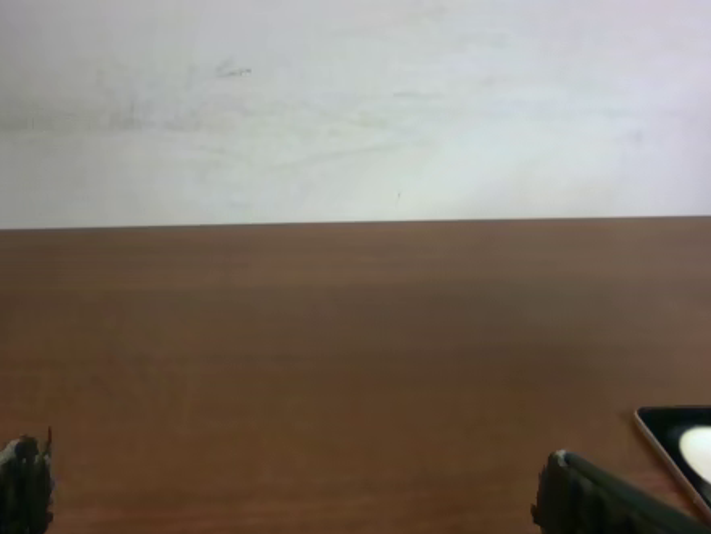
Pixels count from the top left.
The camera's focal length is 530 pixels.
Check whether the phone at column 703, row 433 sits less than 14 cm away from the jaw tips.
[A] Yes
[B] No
B
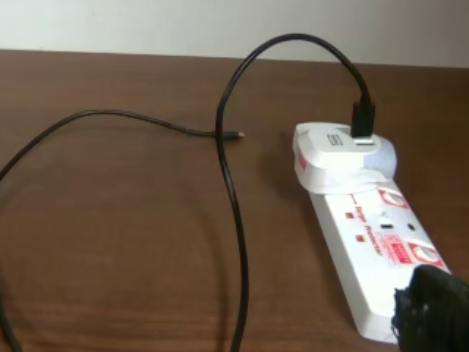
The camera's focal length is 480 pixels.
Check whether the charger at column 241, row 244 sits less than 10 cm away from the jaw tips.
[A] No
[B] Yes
A
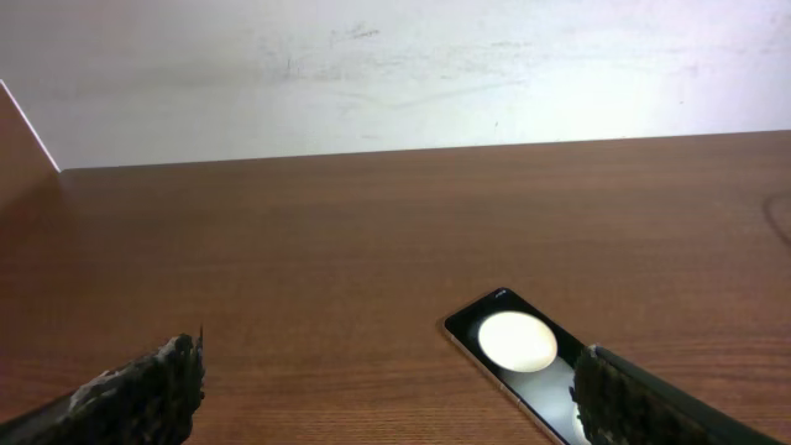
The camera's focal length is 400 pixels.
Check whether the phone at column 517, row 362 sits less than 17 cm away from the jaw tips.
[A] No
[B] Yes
A
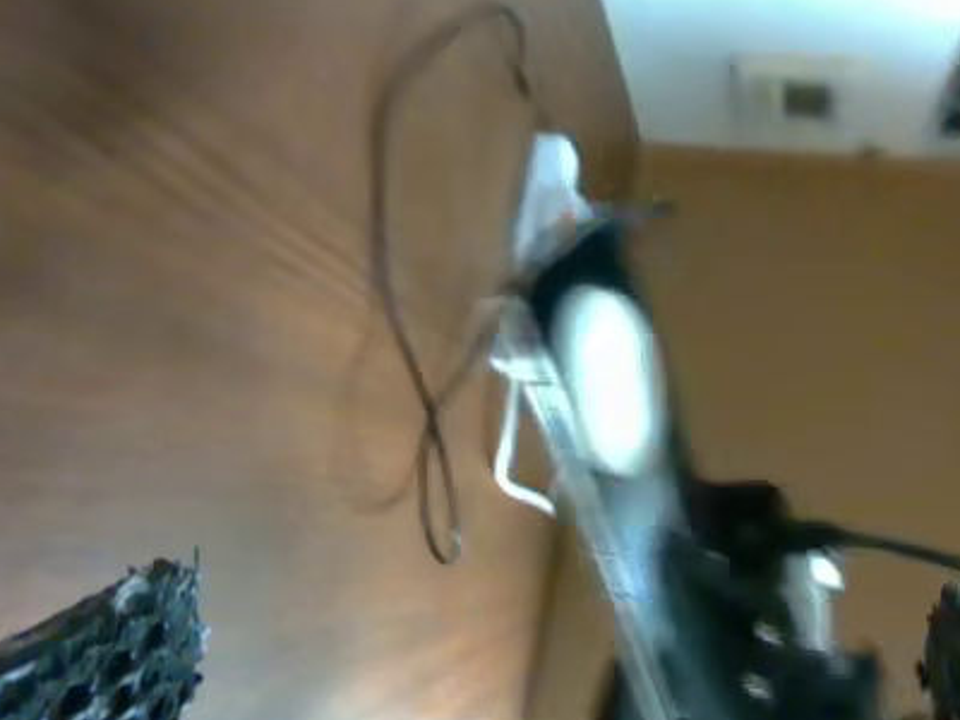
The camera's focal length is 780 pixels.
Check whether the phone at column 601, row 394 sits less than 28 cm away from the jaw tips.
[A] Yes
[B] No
A
